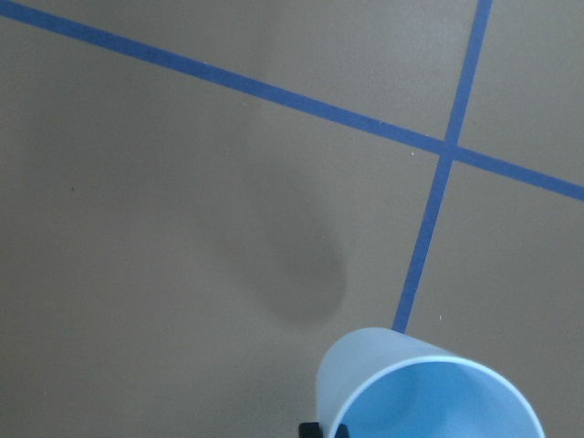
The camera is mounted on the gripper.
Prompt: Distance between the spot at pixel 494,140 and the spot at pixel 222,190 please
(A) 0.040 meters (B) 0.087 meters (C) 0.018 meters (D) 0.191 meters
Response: (D)

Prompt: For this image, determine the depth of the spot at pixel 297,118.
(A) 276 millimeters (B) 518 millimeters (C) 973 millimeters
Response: (A)

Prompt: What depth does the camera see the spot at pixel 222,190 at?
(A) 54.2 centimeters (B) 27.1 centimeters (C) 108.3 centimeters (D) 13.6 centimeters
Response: (B)

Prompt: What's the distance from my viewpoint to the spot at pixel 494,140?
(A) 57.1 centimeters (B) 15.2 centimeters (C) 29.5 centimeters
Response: (C)

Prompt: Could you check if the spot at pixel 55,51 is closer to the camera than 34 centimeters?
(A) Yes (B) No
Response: (A)

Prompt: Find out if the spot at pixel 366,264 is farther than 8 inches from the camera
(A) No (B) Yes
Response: (B)

